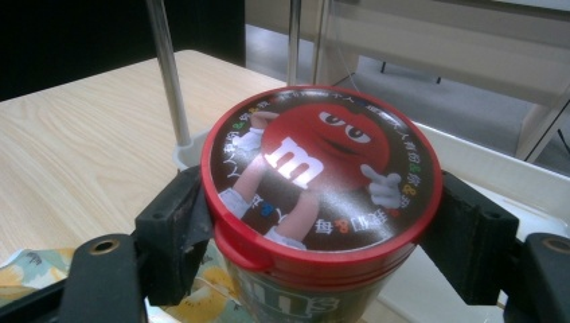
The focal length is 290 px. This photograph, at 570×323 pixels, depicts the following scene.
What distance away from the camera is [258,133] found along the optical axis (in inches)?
3.46

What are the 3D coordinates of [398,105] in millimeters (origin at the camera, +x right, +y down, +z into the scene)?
(696, -339, 1780)

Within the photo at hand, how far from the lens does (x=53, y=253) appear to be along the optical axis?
17.7cm

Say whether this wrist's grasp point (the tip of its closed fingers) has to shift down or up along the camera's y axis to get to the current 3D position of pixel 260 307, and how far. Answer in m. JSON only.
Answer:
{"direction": "down", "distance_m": 0.036}

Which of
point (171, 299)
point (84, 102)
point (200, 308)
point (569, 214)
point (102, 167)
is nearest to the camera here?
point (171, 299)

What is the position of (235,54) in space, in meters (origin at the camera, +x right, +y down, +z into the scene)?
(-0.229, -0.505, 1.380)

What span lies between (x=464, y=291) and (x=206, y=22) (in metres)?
1.31

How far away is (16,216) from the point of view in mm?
282

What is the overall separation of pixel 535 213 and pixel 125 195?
1.318ft

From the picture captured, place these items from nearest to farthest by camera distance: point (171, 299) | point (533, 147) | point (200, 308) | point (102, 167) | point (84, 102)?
point (171, 299)
point (200, 308)
point (102, 167)
point (84, 102)
point (533, 147)

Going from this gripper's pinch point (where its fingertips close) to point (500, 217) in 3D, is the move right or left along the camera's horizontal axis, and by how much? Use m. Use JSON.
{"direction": "right", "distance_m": 0.041}

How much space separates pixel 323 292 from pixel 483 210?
1.69 inches

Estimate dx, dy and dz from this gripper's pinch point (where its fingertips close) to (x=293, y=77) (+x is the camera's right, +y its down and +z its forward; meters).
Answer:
(0.002, -0.106, 0.235)

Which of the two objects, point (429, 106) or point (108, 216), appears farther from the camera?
point (429, 106)

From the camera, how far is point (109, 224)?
0.913 ft

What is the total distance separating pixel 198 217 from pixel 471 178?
0.30m

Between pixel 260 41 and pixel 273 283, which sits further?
pixel 260 41

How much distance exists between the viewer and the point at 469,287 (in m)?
0.07

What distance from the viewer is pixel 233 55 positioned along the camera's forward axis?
4.493ft

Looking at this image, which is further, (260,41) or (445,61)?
(260,41)

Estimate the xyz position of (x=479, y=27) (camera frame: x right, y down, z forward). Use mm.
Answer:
(799, -548, 1189)

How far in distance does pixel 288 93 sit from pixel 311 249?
2.41 inches

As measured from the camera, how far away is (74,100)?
1.505 feet

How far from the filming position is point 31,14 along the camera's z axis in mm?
768

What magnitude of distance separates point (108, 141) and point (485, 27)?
1418 millimetres

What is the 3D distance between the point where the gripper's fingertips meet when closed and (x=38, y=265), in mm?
165

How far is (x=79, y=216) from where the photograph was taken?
285 millimetres
